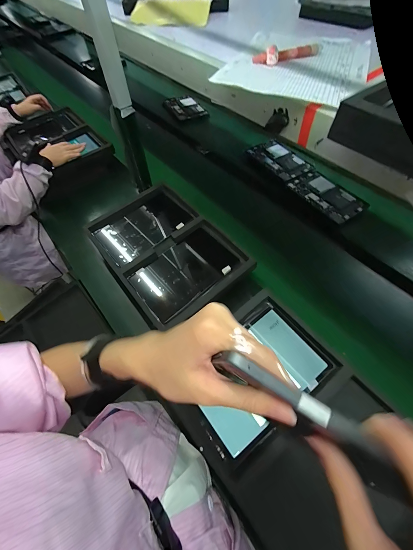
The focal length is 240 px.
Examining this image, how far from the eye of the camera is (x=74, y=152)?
0.859 metres

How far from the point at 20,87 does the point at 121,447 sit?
87.34 inches

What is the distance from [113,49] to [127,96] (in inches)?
3.76

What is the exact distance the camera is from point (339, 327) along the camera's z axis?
0.693 m

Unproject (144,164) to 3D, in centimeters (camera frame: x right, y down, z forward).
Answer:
(-21.9, -39.3, 84.8)

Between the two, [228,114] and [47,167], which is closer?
[47,167]

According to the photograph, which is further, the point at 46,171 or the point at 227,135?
the point at 227,135

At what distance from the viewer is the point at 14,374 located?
0.239m

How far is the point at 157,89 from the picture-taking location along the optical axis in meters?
1.285

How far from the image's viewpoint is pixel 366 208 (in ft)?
2.862

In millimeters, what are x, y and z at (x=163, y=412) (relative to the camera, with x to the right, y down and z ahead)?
(-97, 315, 545)

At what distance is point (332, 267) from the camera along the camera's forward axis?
73.4 cm

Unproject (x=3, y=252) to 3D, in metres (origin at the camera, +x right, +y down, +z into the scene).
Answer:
(-0.816, -0.089, 0.959)

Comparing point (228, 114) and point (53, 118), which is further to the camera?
point (228, 114)

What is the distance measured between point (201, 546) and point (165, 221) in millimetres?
1016

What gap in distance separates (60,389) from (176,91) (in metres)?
1.537

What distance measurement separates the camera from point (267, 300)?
0.529 meters

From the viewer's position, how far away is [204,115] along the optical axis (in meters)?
1.271

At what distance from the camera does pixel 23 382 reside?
240 mm

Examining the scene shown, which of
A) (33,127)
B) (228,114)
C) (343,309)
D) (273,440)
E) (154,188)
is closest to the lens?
(273,440)

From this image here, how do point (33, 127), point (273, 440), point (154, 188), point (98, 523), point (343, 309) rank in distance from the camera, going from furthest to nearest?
point (33, 127) > point (154, 188) > point (343, 309) > point (273, 440) > point (98, 523)

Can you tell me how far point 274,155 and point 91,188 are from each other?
0.798m
